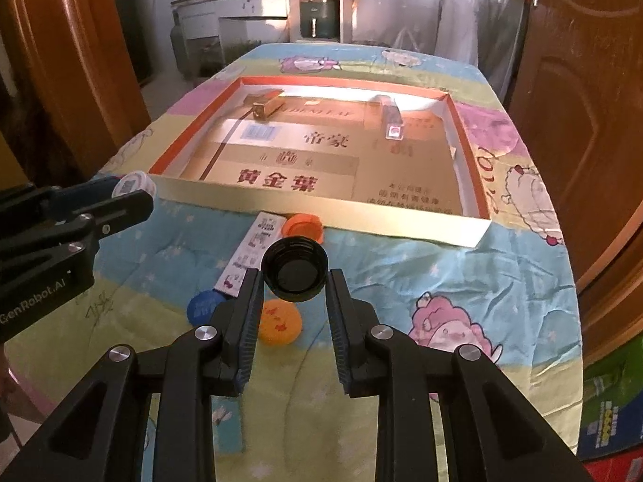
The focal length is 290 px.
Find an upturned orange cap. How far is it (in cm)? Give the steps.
Position in the image: (302, 226)
Edges: (284, 223), (323, 230)
Size in the image = √((323 - 284)² + (230 - 223)²) = 40 px
Real size ≈ 3.0 cm
Distance = focal length × real size / size in the image = 290 × 3.0 / 40 = 21.8 cm
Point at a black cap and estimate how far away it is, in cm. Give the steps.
Position in the image: (296, 267)
Edges: (294, 236), (294, 302)
Size in the image = 302 - 236 = 66 px
Real size ≈ 3.0 cm
Distance = focal length × real size / size in the image = 290 × 3.0 / 66 = 13.2 cm
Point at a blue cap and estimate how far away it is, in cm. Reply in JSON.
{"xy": [203, 308], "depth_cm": 17.5}
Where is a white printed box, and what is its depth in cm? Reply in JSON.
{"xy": [248, 252], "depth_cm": 20.8}
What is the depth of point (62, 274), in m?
0.08
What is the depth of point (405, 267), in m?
0.20
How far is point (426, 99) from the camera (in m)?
0.34
